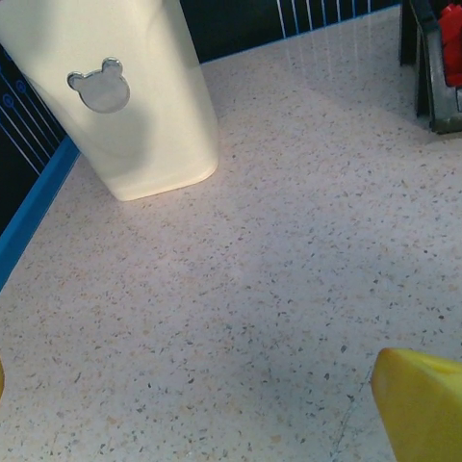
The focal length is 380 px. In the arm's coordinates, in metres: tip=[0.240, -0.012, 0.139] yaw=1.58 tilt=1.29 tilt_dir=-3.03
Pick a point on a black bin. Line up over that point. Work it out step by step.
Black bin: at (449, 107)
Where the gripper would land: below the picture
Offset right in the picture ≈ 0.159 m
Offset up in the picture ≈ 0.200 m
Picture right, in the arm's axes = (cos(yaw), sin(yaw)) = (cos(1.58), sin(1.58)) = (-0.009, 1.000)
Picture up, in the arm's axes = (-sin(yaw), cos(yaw)) = (-1.000, -0.009)
Move = offset right × picture right + offset up × picture up = 0.159 × (-0.009, 1.000) + 0.200 × (-1.000, -0.009) = (-0.201, 0.157) m
Goal = tip + move = (0.240, -0.012) + (-0.201, 0.157) = (0.039, 0.145) m
Distance to move = √((-0.201)² + 0.157²) = 0.255 m
Already lined up (within 0.02 m)? 0.255 ≥ 0.02, so no
